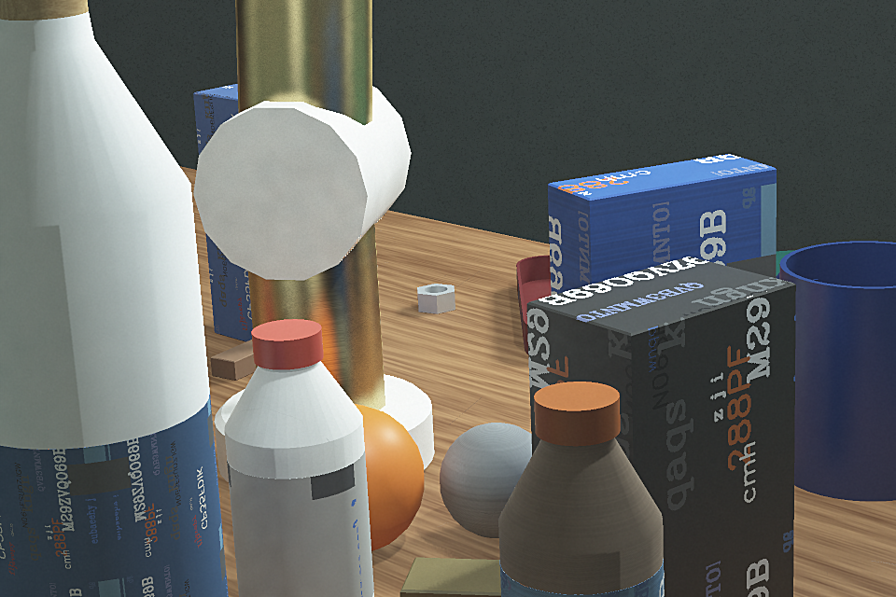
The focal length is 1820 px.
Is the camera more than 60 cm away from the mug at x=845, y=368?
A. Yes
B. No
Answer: A
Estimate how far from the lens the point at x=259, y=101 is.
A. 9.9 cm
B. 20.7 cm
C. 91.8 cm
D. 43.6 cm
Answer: C
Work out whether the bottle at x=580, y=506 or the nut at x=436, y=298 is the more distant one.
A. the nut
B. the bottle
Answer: A
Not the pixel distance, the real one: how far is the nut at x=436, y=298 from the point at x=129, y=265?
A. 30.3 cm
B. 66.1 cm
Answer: B
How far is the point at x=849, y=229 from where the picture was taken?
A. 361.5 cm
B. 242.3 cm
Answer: A
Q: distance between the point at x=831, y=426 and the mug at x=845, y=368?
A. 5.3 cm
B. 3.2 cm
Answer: B
